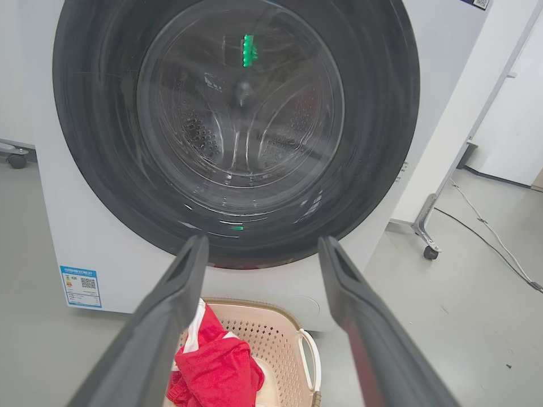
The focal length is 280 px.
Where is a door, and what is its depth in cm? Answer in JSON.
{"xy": [236, 124], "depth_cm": 40.1}
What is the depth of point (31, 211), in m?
0.744
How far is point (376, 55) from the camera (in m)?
0.323
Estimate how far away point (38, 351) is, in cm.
45.6
